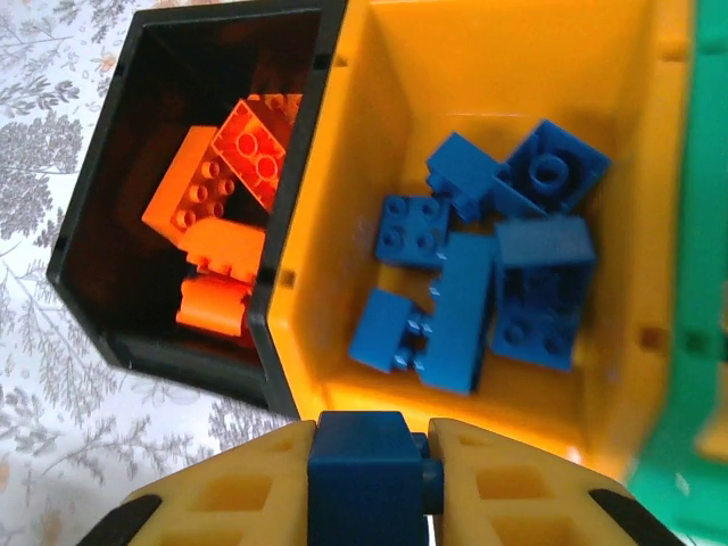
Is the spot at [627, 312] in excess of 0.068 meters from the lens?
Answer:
Yes
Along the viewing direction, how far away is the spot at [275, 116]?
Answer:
About 0.232 meters
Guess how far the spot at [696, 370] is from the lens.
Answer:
About 0.112 meters
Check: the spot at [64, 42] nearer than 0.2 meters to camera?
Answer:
No
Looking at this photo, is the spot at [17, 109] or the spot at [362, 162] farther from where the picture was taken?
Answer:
The spot at [17, 109]
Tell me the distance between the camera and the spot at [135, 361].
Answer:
About 0.225 meters
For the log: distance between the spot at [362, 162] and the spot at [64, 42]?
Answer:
About 0.348 meters
